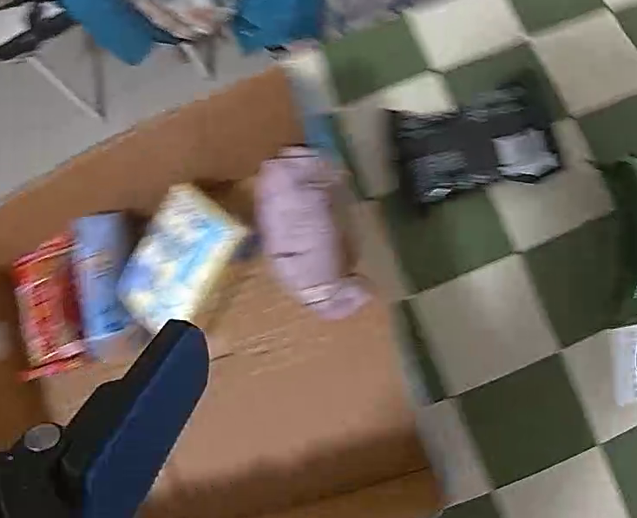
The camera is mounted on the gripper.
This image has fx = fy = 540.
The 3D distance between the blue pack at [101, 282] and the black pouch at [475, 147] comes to 27 centimeters.
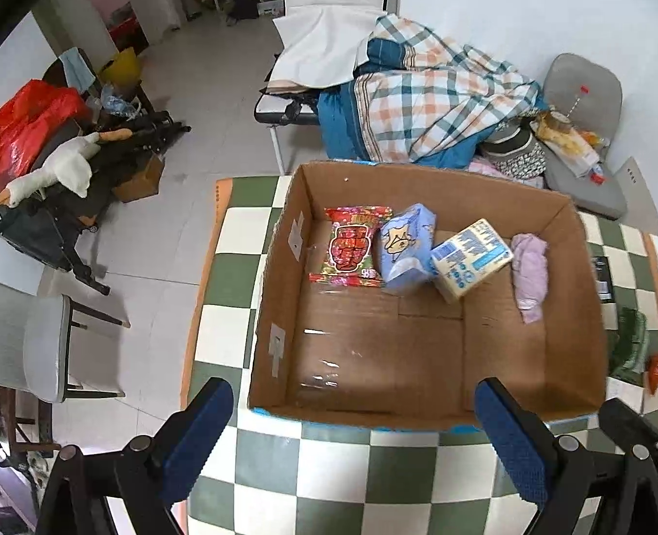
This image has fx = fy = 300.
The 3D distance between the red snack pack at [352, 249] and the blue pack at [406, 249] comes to 6 centimeters.
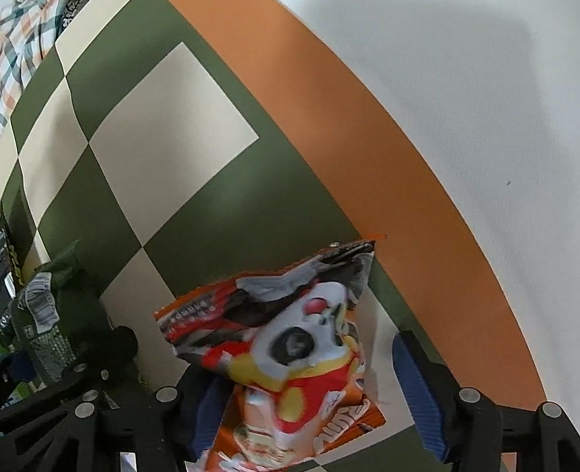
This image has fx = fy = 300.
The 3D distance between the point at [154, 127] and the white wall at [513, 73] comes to 16 centimeters.
